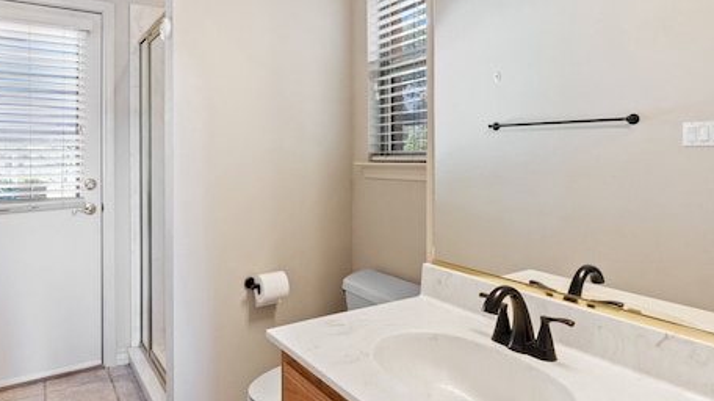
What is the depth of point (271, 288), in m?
1.971
